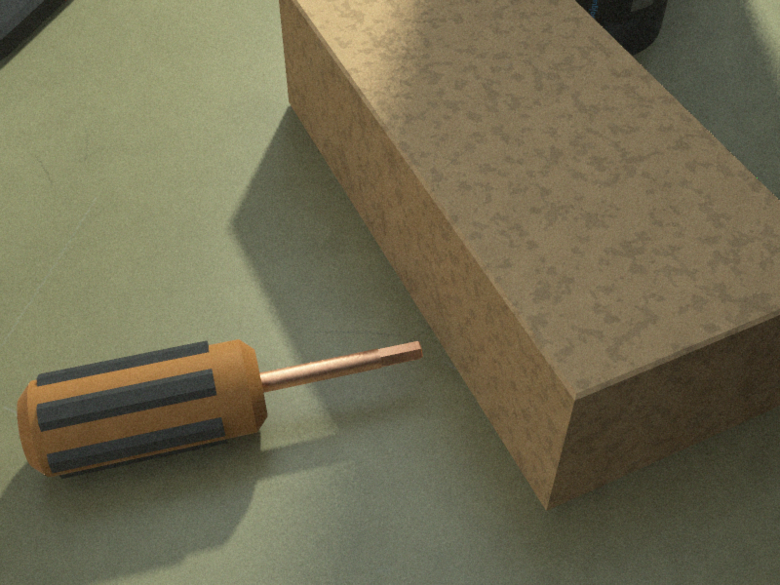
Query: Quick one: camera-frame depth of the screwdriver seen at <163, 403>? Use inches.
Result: 8.4 inches
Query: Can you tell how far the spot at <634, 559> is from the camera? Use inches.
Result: 8.4 inches
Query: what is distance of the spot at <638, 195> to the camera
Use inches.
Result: 8.6 inches
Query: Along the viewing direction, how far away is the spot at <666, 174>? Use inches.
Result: 8.8 inches
